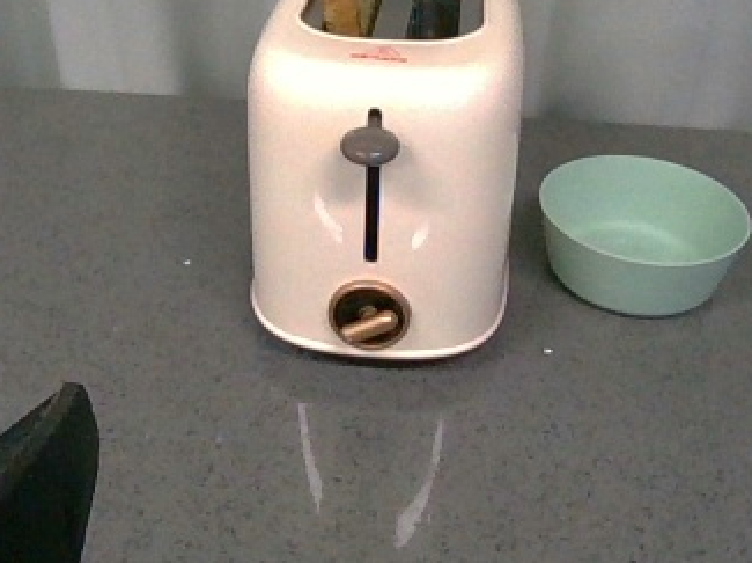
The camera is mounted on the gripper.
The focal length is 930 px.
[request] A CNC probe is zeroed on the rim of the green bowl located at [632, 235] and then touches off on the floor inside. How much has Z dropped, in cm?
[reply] 4.2
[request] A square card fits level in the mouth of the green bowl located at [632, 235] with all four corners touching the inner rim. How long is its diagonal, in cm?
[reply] 12.1
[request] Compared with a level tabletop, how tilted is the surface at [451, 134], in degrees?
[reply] 80
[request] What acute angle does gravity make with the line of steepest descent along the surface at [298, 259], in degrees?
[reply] 1
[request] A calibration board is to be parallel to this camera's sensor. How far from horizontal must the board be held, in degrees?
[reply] 56
